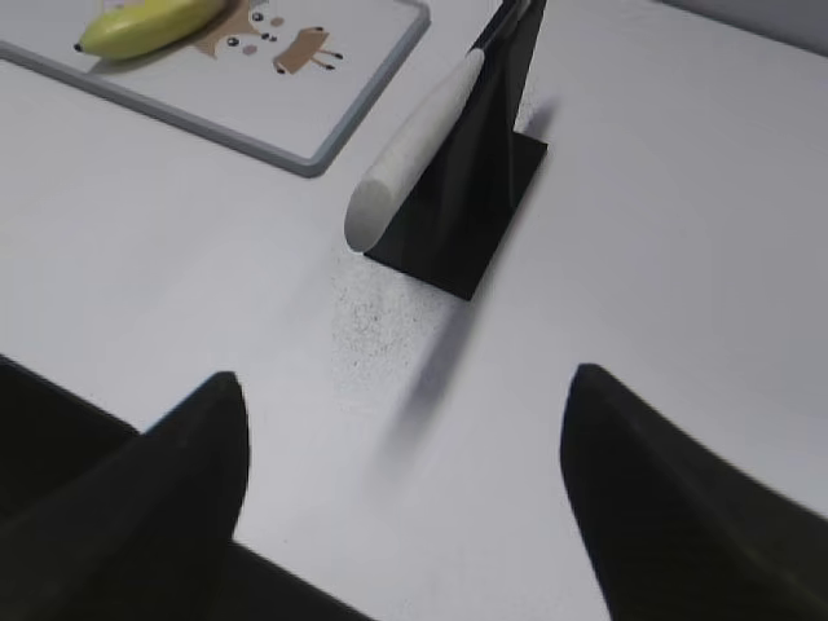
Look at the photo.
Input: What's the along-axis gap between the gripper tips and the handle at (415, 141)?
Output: ~17.5cm
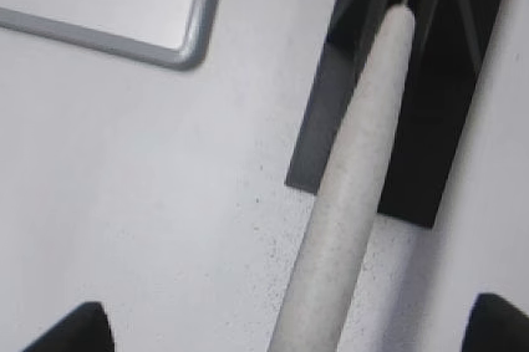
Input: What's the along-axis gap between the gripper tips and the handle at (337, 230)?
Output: ~5.4cm
